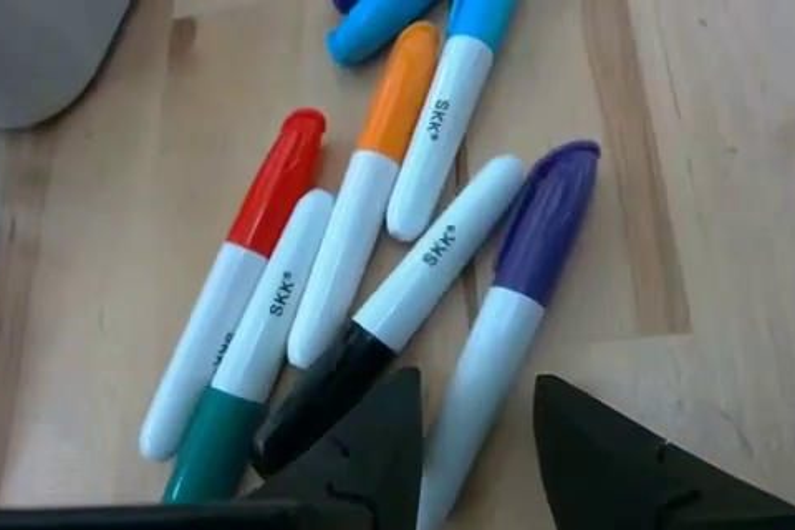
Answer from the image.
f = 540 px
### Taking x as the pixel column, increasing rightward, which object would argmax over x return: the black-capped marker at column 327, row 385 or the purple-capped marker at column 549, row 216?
the purple-capped marker

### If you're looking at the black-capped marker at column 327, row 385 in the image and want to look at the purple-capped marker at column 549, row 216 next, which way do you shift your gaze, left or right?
right

